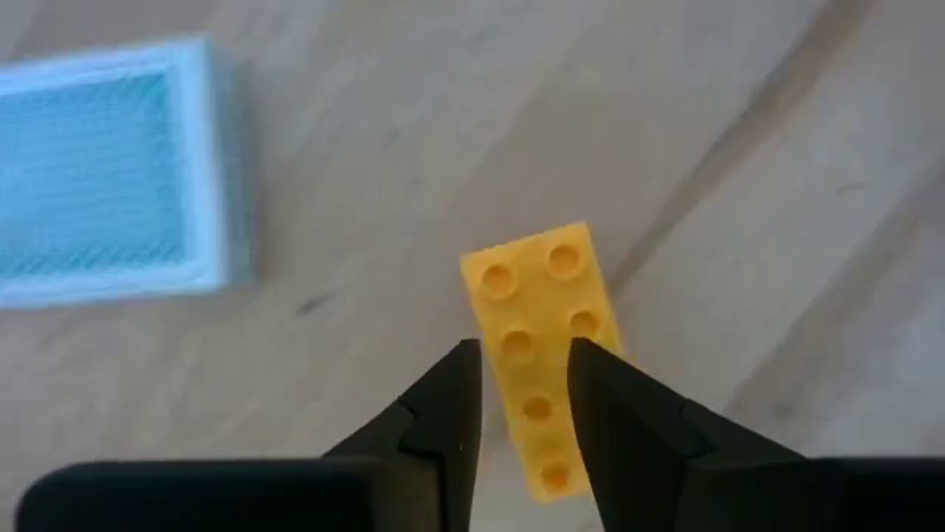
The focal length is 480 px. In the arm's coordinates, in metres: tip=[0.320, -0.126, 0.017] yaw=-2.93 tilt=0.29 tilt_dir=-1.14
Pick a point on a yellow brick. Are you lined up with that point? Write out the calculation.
Yellow brick: pixel (539, 355)
Spot straight below the gripper: (520, 348)
Gap right in the picture ≈ 0.005 m
Gap up in the picture ≈ -0.002 m
Picture right, in the arm's axes = (cos(yaw), sin(yaw)) = (cos(-2.93), sin(-2.93)) = (-0.978, -0.210)
Picture up, in the arm's axes = (-sin(yaw), cos(yaw)) = (0.210, -0.978)
Move = gap right × picture right + gap up × picture up = 0.005 × (-0.978, -0.210) + (-0.002) × (0.210, -0.978) = (-0.005, 0.001) m
New position = tip + move = (0.320, -0.126) + (-0.005, 0.001) = (0.315, -0.125) m
Length of the move = √((-0.005)² + 0.001²) = 0.005 m
Lined up (within 0.02 m)? 0.005 < 0.02, so yes
